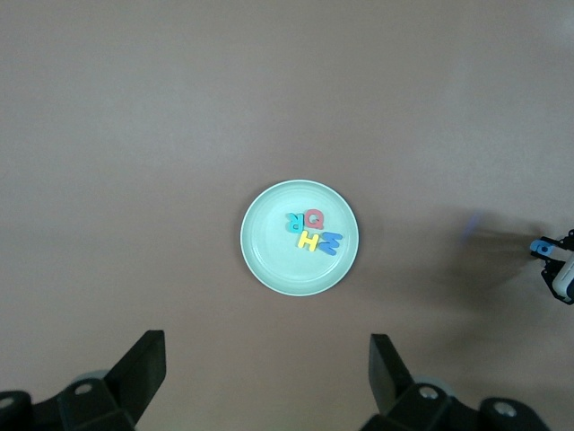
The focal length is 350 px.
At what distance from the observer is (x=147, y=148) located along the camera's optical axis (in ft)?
1.952

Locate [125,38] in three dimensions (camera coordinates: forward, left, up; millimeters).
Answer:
(570, 273, 300)

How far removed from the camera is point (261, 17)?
565 millimetres

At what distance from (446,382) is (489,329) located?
129 millimetres

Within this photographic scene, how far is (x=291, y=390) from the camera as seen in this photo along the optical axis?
2.145 feet

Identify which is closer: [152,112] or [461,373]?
[152,112]

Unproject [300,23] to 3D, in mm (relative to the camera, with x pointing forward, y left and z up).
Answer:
(566, -17, 320)

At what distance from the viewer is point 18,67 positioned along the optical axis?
22.76 inches

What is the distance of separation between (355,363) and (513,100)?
53.6cm

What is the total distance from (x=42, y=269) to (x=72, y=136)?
0.248 meters

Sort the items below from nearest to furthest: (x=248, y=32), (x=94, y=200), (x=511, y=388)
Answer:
(x=248, y=32)
(x=94, y=200)
(x=511, y=388)

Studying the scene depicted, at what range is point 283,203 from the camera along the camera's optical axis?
23.70 inches

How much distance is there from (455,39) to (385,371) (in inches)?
24.14

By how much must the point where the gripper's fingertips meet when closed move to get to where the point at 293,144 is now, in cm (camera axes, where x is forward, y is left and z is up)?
(42.8, -1.7, 19.0)

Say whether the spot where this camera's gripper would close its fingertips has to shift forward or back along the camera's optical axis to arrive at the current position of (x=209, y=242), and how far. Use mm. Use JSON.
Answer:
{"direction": "forward", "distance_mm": 452}

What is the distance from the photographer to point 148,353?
13.3cm

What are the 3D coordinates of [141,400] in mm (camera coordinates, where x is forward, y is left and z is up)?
(127, 55, -67)

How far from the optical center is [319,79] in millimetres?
577

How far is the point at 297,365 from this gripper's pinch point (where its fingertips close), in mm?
527

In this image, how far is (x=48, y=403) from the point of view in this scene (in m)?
0.105

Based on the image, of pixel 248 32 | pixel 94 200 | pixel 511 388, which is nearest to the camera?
pixel 248 32

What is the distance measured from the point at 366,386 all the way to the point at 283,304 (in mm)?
224

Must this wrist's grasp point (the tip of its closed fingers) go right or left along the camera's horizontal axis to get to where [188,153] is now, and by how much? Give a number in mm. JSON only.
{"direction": "left", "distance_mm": 163}

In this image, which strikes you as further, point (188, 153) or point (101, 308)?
point (101, 308)

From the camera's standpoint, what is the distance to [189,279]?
0.626 meters

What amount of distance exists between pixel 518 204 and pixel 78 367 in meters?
0.858

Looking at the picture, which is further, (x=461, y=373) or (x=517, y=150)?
(x=461, y=373)
